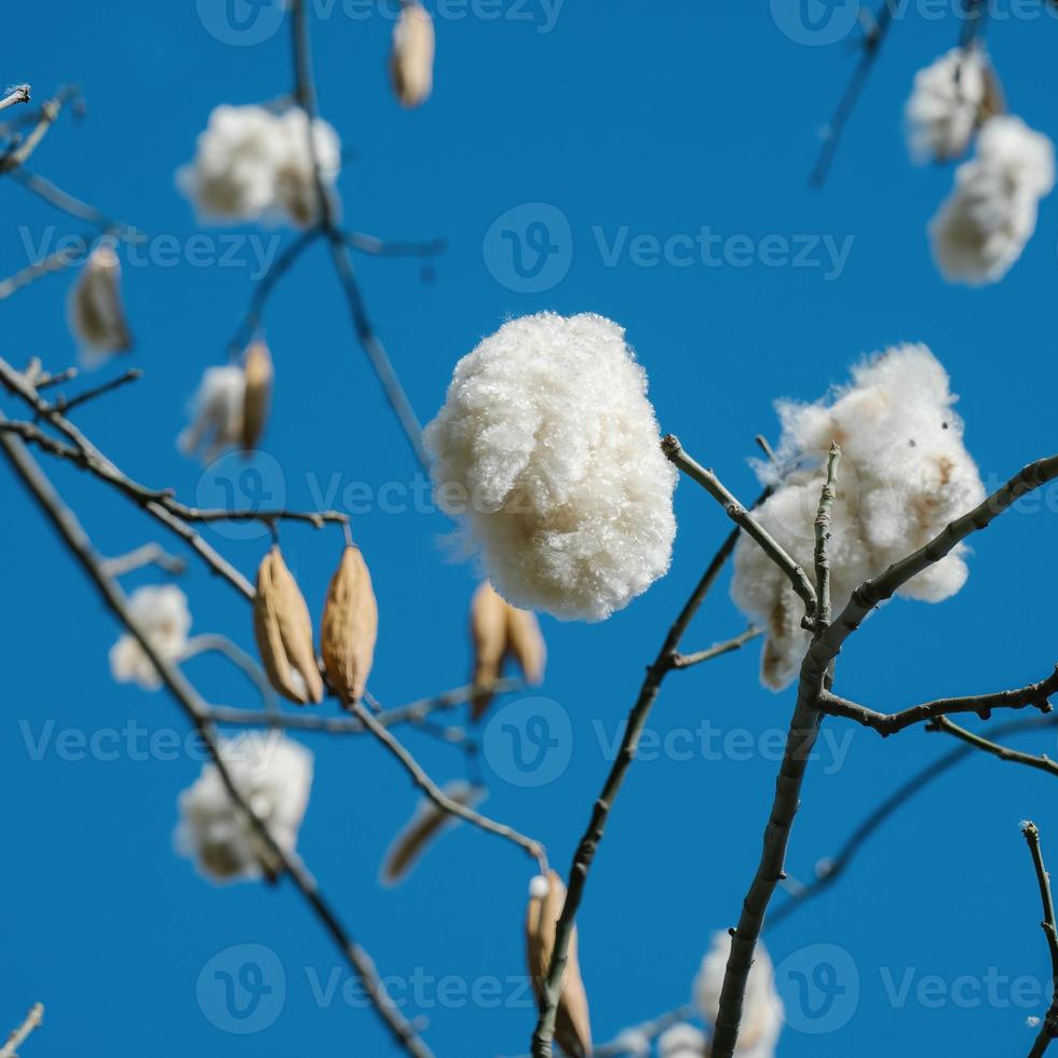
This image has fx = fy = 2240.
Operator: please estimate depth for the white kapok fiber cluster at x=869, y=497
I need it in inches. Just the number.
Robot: 46.6
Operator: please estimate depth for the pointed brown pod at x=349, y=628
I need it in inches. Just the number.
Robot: 48.7
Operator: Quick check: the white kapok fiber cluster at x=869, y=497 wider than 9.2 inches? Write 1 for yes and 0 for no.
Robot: 0
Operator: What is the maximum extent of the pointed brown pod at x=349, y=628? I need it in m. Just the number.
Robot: 0.089
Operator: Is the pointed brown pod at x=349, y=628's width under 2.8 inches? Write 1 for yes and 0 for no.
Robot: 1
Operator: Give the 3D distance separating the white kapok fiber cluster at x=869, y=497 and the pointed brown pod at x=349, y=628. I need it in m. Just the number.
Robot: 0.295
